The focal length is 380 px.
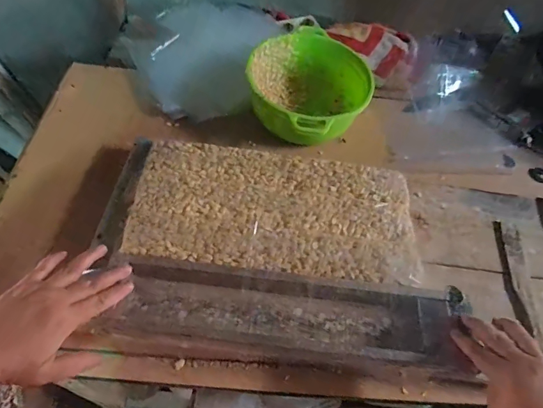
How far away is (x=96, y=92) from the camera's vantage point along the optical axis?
2.276ft

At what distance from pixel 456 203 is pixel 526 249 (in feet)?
0.37

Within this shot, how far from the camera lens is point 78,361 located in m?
0.37

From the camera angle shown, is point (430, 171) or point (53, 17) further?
point (53, 17)

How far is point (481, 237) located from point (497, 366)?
0.23 metres

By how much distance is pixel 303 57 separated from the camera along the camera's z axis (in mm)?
714

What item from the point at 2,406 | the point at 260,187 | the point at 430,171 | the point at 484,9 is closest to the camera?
the point at 260,187

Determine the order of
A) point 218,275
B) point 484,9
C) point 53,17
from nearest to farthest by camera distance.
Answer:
point 218,275 < point 484,9 < point 53,17

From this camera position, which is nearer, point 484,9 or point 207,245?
point 207,245

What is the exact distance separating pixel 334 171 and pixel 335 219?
84mm

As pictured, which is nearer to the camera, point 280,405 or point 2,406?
point 280,405

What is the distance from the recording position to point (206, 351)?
454 millimetres

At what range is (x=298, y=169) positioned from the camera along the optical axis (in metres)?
0.55

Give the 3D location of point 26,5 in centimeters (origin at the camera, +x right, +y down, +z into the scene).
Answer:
(-62.6, -50.7, 97.5)

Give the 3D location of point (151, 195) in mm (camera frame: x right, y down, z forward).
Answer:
(-157, -11, 500)

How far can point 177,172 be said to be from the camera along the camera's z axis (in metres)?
0.53

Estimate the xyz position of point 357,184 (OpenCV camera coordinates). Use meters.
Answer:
(0.123, -0.028, 0.544)

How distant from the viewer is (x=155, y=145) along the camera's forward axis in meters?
0.56

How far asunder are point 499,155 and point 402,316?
1.351ft

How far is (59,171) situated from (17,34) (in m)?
0.65

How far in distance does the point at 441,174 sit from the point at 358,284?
0.30 m

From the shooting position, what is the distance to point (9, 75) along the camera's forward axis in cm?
104.7

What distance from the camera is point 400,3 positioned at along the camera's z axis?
2.647 ft
